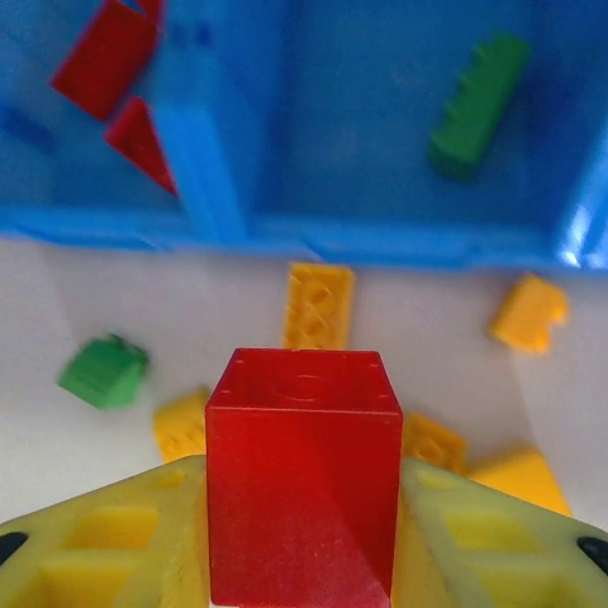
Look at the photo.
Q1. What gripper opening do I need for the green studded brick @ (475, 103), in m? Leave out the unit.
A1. 0.024

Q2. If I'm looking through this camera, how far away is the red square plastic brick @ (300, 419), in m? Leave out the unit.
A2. 0.079

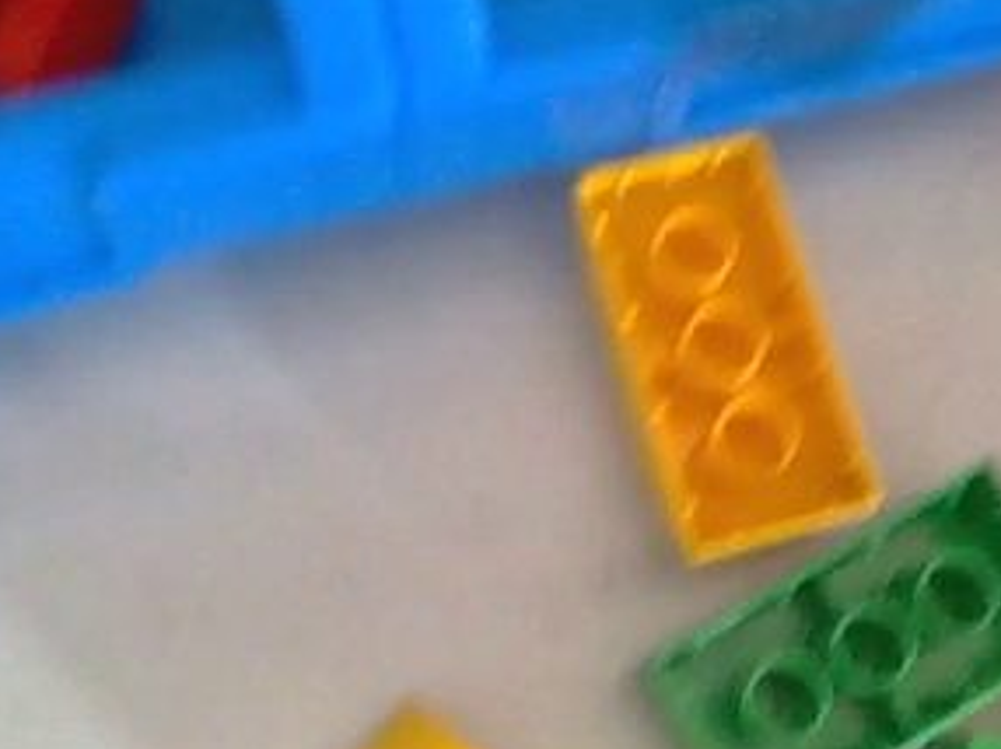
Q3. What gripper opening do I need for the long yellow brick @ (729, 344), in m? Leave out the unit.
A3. 0.034

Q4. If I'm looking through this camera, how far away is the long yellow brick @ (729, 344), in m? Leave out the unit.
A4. 0.220

